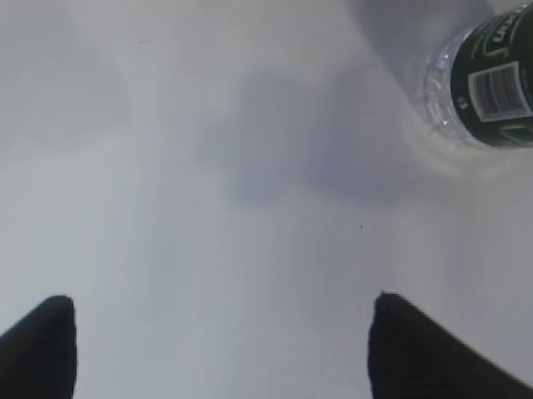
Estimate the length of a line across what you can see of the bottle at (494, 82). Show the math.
True span ≈ 5.5 cm
Edges: (494, 18), (494, 148)
Span in the image = 148 - 18 = 130 px
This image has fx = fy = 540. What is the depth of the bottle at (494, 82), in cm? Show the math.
Depth = focal length × true span / span in the image = 540 × 5.5 / 130 = 22.8 cm
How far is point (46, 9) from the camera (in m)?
0.241
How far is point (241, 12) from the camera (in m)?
0.253
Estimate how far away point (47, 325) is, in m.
0.102
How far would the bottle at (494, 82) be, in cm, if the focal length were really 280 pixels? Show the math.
Depth = focal length × true span / span in the image = 280 × 5.5 / 130 = 11.8 cm
